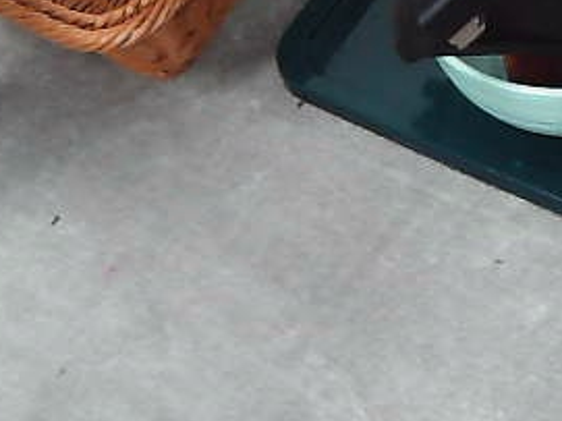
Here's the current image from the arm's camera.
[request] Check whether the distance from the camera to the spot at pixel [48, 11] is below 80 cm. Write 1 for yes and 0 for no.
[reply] 1
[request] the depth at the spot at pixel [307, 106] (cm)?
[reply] 41.9 cm from the camera.
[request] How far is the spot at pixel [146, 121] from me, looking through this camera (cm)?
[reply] About 44.1 cm.
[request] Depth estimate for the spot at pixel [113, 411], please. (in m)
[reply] It's roughly 0.363 m from the lens.
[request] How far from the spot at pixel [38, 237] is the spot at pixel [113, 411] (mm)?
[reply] About 99 mm apart.
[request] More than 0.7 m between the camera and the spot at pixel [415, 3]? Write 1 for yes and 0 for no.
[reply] 0
